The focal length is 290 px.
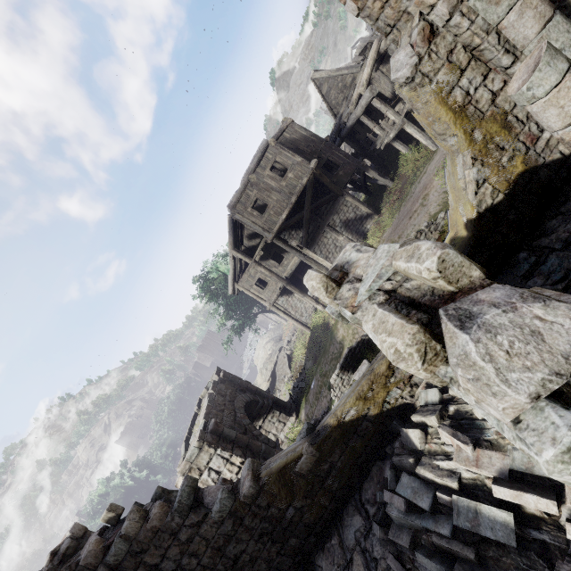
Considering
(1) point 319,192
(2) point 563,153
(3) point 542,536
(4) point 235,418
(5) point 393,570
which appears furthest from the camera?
(1) point 319,192

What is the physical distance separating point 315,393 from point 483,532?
41.0 ft

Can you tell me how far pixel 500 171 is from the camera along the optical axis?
19.0ft

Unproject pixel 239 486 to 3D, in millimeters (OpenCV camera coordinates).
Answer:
(-1118, 4894, 6945)

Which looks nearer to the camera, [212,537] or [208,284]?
[212,537]

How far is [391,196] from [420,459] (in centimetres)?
1658

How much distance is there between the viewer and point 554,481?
374cm

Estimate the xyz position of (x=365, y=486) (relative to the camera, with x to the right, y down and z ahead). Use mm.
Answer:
(1834, 4622, 6559)

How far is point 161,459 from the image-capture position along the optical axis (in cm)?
5322

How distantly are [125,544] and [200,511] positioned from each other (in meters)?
1.85

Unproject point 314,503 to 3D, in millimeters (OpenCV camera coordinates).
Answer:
(687, 5169, 6766)

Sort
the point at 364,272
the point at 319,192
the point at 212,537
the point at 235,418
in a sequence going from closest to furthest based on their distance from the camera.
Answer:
the point at 364,272 → the point at 212,537 → the point at 235,418 → the point at 319,192

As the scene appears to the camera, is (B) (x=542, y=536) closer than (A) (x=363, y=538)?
Yes

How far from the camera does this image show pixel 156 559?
6.70 m

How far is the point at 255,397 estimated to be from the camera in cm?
1714

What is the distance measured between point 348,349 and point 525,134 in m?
9.08

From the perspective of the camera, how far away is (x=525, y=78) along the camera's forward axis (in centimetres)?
319

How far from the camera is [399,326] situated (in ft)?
5.12

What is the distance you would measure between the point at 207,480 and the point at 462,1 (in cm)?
1548

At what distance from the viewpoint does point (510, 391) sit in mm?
1166

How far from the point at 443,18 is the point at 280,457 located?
9429 millimetres

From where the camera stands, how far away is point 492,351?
122cm

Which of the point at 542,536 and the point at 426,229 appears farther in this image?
the point at 426,229
